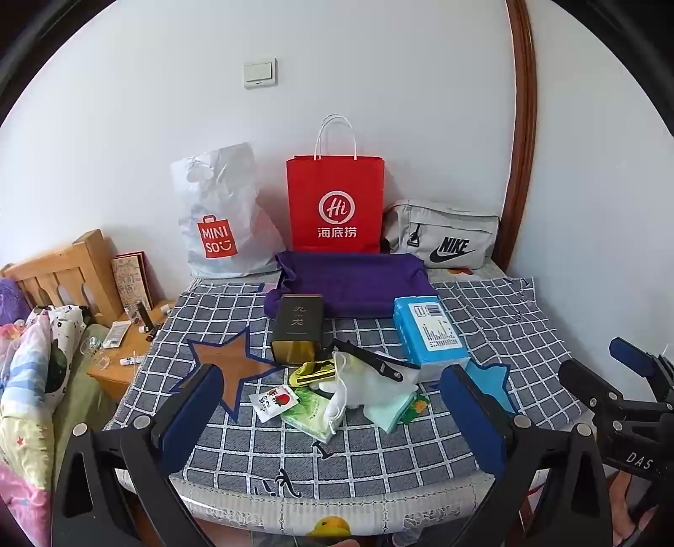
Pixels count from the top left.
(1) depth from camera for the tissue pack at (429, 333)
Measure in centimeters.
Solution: about 39.7 centimeters
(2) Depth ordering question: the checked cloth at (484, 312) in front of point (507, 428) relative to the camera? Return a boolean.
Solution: false
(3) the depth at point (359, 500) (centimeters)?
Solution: about 23.6 centimeters
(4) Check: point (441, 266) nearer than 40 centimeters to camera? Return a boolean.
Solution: false
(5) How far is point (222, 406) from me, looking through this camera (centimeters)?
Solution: about 33.8 centimeters
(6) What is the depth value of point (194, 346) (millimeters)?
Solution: about 428 millimeters
